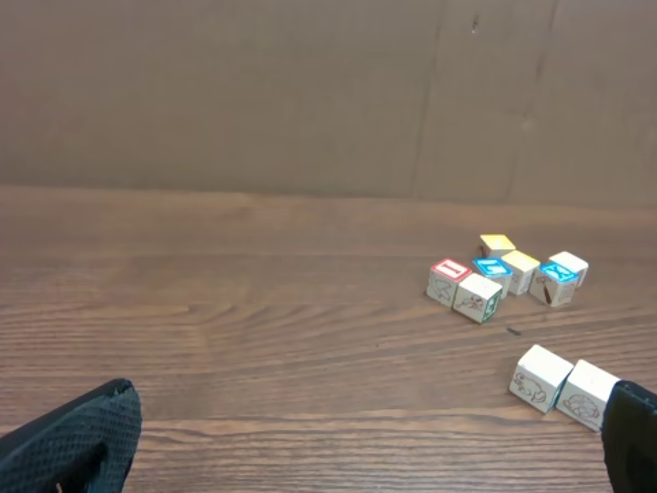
nearer the camera? the surface at [252, 289] or the brown cardboard wall near [334, 95]
(1) the surface at [252, 289]
(2) the brown cardboard wall near [334, 95]
Answer: 1
What's the depth to the surface at [129, 69]?
(1) 108 centimeters
(2) 55 centimeters
(3) 414 centimeters
(4) 211 centimeters
Answer: 2
depth of the surface at [26, 122] relative to the surface at [539, 282], how much more
(1) 2 centimeters
(2) 15 centimeters
(3) 8 centimeters
(4) 4 centimeters
Answer: 2
What's the z-distance of the surface at [259, 191] from the camera?
(1) 63 centimeters
(2) 38 centimeters
(3) 165 centimeters
(4) 102 centimeters
Answer: 1
Tell me the distance between the camera and the surface at [178, 243].
(1) 49 centimeters
(2) 29 centimeters
Answer: 1
